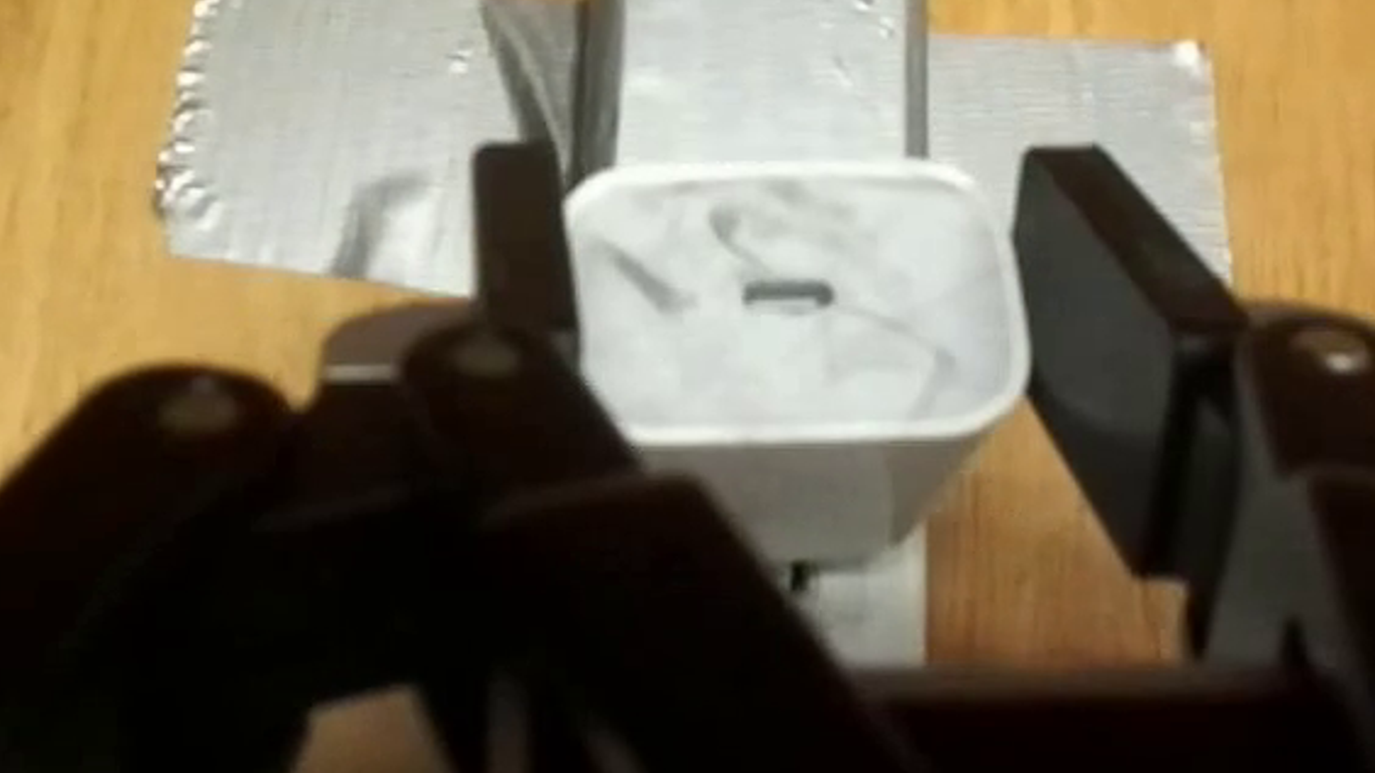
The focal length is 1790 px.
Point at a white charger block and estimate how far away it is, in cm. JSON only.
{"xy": [793, 286], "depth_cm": 16.2}
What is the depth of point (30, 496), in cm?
10.6
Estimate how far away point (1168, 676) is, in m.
0.100
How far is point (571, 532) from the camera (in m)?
0.099
